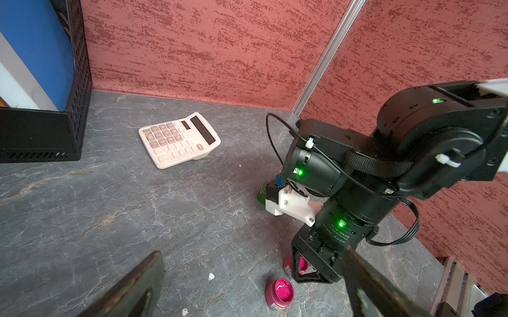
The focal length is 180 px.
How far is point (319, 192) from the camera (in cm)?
20.0
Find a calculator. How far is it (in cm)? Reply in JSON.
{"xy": [177, 141], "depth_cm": 39.4}
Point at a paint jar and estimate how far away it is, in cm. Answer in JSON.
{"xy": [279, 294], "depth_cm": 25.9}
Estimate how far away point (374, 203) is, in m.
0.180
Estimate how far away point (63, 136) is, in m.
0.266
